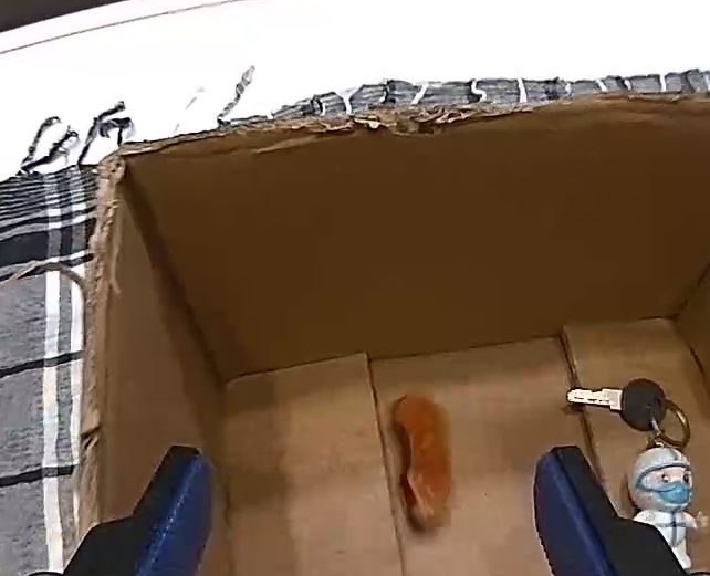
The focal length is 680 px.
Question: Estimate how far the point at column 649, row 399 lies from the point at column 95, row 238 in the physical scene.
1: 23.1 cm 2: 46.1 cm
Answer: 1: 23.1 cm

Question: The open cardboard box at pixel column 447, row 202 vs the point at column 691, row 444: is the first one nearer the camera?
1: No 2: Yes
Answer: 2: Yes

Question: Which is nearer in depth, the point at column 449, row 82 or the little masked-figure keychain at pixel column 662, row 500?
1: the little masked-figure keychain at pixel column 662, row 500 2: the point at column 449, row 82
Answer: 1: the little masked-figure keychain at pixel column 662, row 500

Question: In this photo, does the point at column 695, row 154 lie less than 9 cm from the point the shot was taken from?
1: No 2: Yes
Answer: 1: No

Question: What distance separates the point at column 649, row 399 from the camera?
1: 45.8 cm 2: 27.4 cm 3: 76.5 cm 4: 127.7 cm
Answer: 2: 27.4 cm

